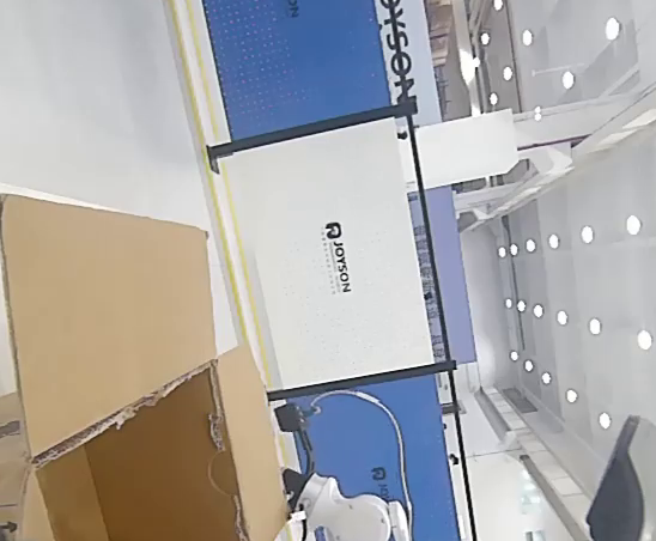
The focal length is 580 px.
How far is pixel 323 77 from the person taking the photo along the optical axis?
117.84 inches

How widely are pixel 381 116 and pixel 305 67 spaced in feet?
1.404

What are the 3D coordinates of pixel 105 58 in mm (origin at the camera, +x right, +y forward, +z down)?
(-774, 2207, -730)

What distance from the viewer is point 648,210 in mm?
6148

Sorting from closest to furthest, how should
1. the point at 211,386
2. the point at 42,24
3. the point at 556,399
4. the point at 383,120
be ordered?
the point at 211,386 < the point at 42,24 < the point at 383,120 < the point at 556,399

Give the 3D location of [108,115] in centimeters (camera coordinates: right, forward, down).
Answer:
(-74.8, 212.1, -51.8)

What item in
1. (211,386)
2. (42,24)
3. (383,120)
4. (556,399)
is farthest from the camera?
(556,399)

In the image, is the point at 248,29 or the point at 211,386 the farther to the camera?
the point at 248,29

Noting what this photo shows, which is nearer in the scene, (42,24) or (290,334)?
(42,24)

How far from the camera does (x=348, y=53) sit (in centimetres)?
295.9

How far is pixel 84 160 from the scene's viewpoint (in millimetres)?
1895

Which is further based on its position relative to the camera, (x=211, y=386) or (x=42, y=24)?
(x=42, y=24)

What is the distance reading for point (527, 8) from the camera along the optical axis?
7.811 m

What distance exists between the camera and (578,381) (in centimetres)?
740.8

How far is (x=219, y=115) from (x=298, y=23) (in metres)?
0.628

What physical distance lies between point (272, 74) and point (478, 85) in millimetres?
5825

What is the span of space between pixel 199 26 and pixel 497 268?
6.210 meters

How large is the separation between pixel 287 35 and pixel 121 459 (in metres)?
2.778

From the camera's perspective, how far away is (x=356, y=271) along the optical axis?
3018 millimetres

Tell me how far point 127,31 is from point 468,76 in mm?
6530

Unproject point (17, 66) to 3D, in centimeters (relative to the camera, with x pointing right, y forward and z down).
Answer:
(-80.8, 163.5, -52.5)

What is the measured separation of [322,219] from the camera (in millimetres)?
3071

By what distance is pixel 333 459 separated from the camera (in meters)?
2.931
